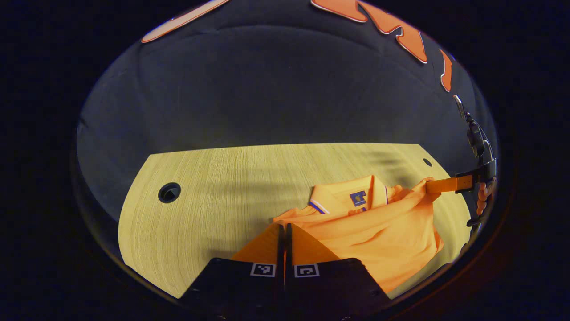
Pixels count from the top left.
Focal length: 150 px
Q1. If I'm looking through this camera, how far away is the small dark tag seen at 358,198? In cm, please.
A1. Approximately 23.6 cm.

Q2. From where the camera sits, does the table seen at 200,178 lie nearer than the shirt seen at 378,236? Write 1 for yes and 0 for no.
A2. 0

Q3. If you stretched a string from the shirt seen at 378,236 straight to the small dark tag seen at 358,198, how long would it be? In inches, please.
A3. Approximately 3.7 in.

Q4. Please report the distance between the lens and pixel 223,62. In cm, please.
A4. Approximately 17.3 cm.

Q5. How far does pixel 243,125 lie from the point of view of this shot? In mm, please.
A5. Approximately 289 mm.

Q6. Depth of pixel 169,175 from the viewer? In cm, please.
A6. Approximately 24.0 cm.

